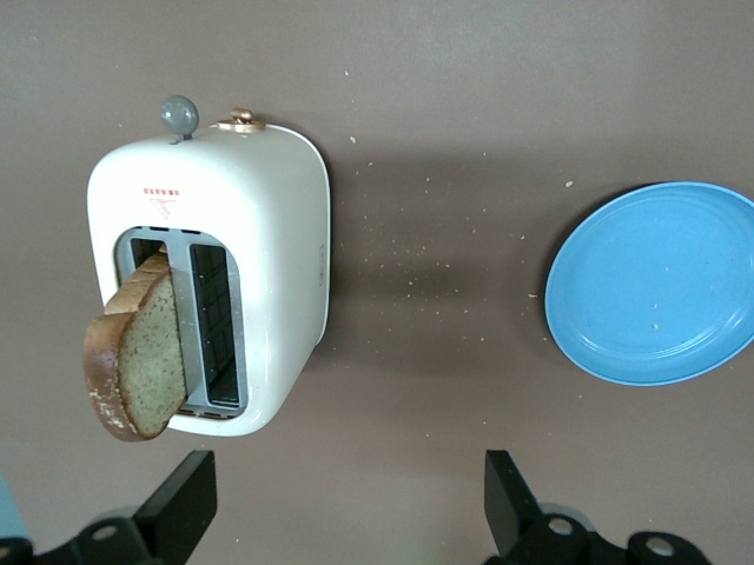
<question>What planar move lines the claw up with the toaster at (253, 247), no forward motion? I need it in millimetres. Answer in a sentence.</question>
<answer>To line the gripper up with the toaster at (253, 247), it should move 70 mm to the left and 76 mm up.</answer>
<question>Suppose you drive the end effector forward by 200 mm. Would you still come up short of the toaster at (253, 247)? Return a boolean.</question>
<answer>False</answer>
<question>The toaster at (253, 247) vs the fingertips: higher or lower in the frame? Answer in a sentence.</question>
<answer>In the frame, the toaster at (253, 247) appears higher than the fingertips.</answer>
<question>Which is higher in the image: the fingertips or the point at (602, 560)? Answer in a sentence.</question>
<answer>The fingertips are higher in the image.</answer>
